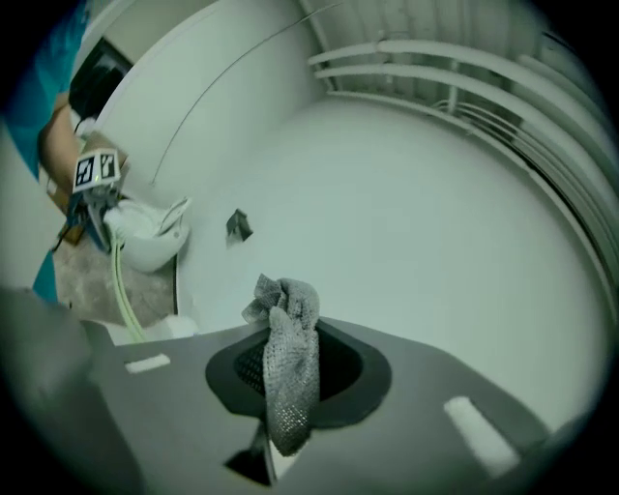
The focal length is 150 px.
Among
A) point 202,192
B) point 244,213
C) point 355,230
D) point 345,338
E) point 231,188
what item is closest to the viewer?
point 345,338

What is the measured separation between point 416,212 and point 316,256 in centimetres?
47.1

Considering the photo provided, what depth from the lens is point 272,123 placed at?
1330 millimetres

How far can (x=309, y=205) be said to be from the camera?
763 mm

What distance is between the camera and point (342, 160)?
79.0 cm

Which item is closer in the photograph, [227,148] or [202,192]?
[227,148]

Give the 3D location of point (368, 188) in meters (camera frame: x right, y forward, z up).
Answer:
(0.297, 0.655, 0.275)

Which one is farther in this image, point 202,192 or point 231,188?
point 202,192

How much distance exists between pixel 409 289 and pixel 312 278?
376mm

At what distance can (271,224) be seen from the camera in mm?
826

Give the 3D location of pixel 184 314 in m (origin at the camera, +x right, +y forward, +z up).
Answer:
(-0.978, 0.887, -0.563)

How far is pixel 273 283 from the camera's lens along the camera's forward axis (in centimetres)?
10.8

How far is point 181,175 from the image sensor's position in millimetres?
1198

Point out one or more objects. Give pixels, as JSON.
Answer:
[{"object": "cloth", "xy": [288, 359]}]

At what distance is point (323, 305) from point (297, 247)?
298mm

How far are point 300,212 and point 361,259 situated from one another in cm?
40.6

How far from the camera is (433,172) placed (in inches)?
20.84

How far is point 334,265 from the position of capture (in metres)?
0.592
